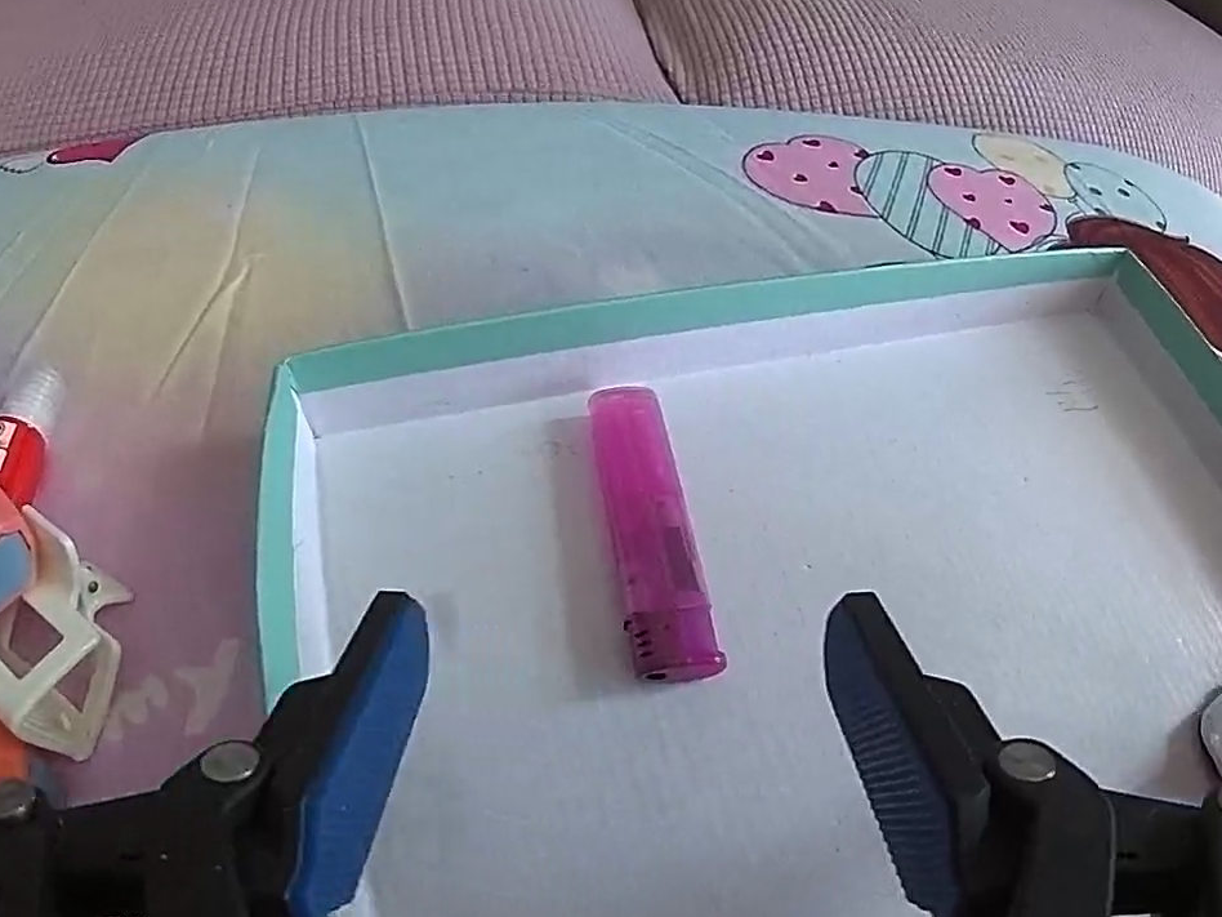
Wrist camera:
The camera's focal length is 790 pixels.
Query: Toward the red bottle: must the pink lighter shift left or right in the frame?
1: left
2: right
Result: 1
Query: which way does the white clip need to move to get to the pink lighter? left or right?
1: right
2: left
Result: 1
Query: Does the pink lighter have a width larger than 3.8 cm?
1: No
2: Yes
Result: 1
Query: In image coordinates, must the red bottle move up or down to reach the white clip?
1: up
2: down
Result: 2
